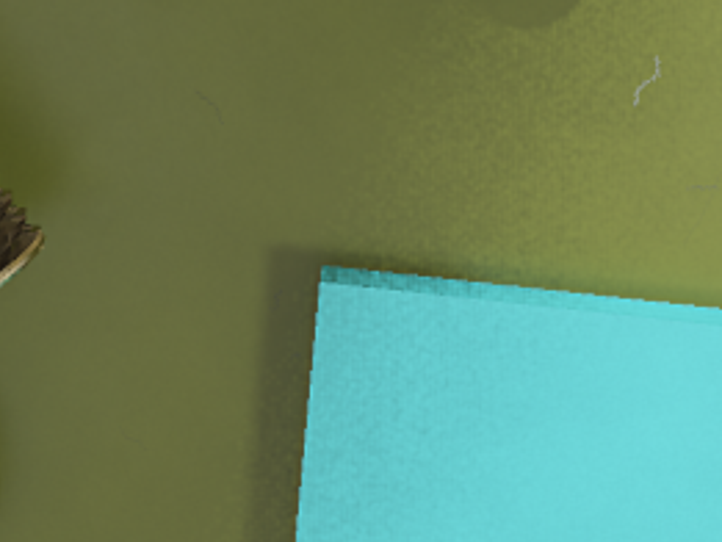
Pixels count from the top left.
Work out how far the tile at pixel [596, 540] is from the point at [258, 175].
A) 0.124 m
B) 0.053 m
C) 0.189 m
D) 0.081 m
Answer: D)
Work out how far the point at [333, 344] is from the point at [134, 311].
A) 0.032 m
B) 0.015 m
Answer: A)
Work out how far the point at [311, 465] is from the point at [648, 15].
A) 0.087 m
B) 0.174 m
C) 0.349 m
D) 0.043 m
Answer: A)
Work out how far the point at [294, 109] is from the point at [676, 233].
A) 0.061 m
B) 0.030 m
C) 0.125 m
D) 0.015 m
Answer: A)
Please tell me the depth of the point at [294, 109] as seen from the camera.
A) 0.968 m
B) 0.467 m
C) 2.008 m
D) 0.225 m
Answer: D)
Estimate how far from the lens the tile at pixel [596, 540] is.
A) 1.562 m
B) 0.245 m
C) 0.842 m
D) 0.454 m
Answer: B)
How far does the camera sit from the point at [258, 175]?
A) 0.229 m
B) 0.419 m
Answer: A)
